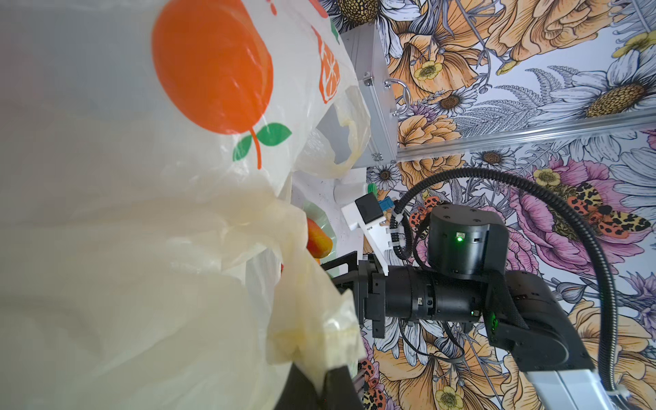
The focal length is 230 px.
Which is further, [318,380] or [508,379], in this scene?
[508,379]

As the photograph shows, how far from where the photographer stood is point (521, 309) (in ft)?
0.73

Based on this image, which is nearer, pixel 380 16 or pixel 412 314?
pixel 412 314

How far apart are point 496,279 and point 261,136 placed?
259 mm

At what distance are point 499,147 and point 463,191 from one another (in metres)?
0.18

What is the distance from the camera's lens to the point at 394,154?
1.834ft

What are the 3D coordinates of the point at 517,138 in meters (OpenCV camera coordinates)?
(0.661, -0.184, 0.770)

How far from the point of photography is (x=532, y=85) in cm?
61.3

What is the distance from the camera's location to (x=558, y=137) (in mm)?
726

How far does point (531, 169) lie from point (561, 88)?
0.755ft

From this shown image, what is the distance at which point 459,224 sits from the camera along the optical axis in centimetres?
22.5

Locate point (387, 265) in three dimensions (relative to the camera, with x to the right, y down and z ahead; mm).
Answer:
(82, 77, 279)

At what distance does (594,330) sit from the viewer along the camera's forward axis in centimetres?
57.4

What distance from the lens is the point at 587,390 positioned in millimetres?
215

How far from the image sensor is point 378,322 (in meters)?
0.24

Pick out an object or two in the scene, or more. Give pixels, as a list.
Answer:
- bag [142,248]

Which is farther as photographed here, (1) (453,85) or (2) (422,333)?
(2) (422,333)

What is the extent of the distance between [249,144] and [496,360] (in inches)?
34.04
